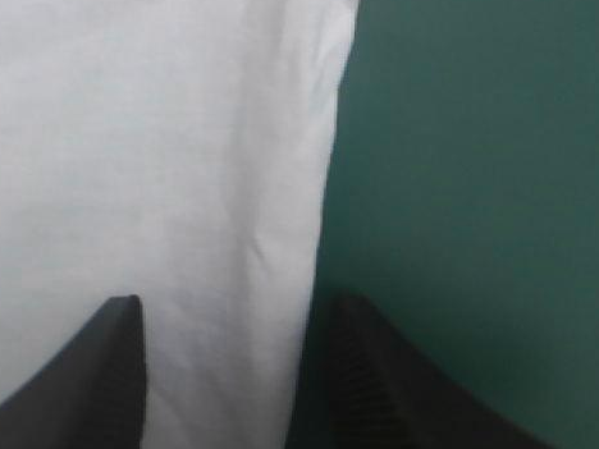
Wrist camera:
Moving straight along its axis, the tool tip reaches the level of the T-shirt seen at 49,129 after 0.9 inches.
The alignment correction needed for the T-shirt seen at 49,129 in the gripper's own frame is 1.5 inches left and 1.4 inches up.
